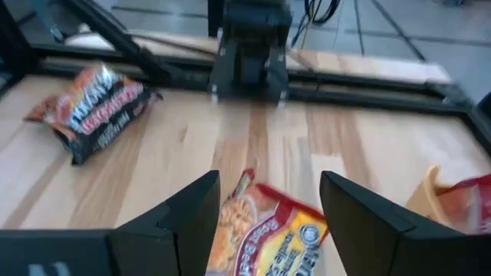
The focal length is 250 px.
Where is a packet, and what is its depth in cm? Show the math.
Pixel: (87, 114)
Endpoints: (72, 84), (117, 135)
Size in pixels = √((117 - 72)² + (135 - 84)²) = 68 px
True size ≈ 8.7 cm
Distance from the camera = focal length · true size / size in pixels = 250 · 8.7 / 68 = 32.0 cm
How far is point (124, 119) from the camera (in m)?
0.326
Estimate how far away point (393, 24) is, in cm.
267.2
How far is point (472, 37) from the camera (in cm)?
265.5
